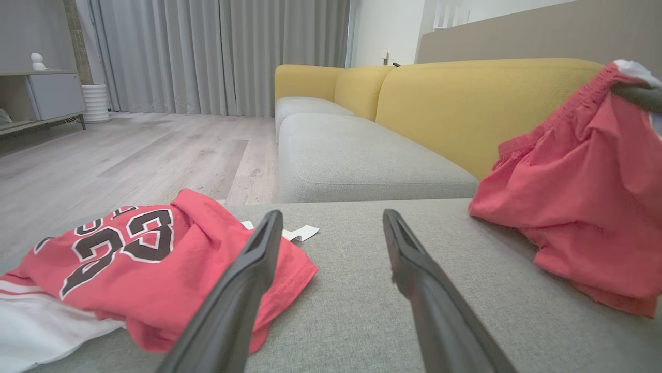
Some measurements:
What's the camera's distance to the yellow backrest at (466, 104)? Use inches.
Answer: 33.8 inches.
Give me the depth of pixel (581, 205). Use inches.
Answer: 9.1 inches.
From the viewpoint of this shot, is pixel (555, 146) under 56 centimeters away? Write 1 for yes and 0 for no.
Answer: 1
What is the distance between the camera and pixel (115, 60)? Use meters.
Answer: 2.827 meters.
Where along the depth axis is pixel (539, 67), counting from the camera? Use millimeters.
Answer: 652 millimeters.
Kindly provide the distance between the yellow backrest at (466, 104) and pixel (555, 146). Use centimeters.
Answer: 68.8 centimeters.
